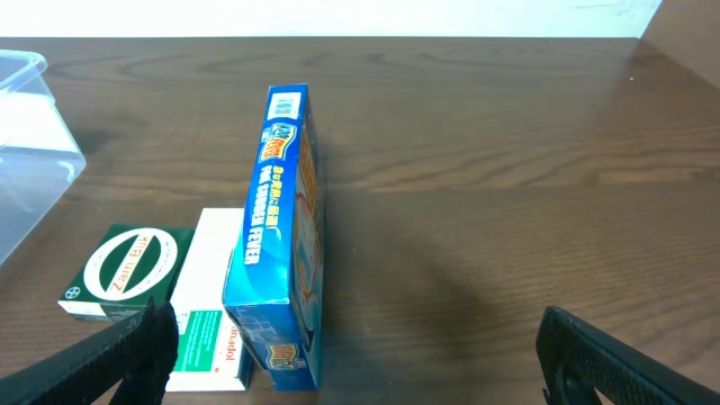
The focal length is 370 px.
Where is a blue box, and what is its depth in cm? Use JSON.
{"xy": [273, 286], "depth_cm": 14.2}
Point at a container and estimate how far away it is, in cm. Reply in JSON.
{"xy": [41, 155], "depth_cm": 29.7}
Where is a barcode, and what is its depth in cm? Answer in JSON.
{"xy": [284, 108], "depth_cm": 22.9}
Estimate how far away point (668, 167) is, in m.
0.366
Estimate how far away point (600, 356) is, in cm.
7.2
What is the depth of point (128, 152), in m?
0.352
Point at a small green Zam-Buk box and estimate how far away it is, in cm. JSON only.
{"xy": [128, 275], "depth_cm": 22.9}
